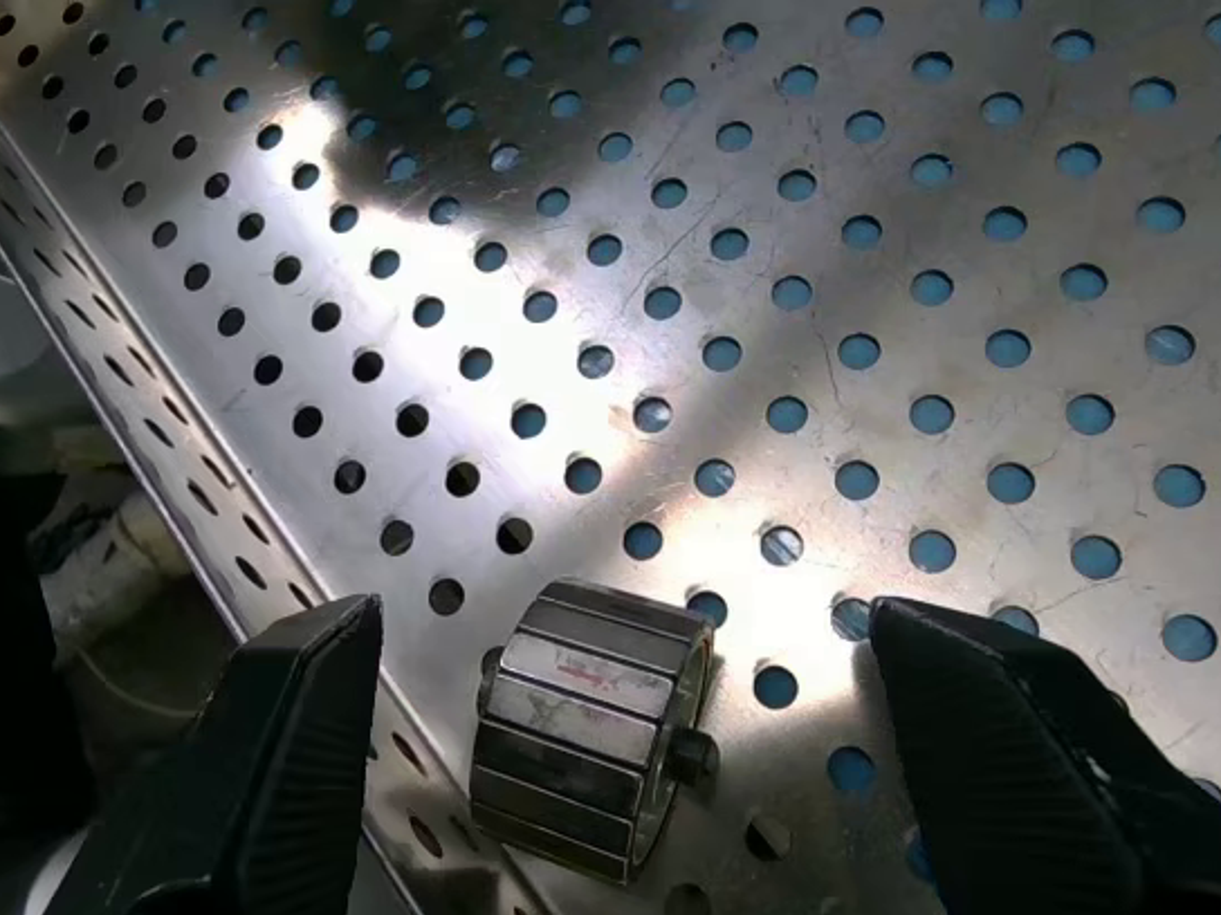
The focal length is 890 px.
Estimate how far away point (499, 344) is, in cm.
14.5
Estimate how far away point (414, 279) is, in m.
0.154
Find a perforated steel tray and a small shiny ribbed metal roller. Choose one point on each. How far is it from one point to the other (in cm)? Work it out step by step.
Perforated steel tray: pixel (768, 315), depth ≈ 13.2 cm
Small shiny ribbed metal roller: pixel (589, 700), depth ≈ 10.4 cm
Gap across the image ≈ 6.0 cm
Depth gap = 13.2 - 10.4 = 2.8 cm
Straight-line distance = √(gap across the image² + depth gap²) = √(6.0² + 2.8²) = 6.6 cm
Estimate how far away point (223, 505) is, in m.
0.144
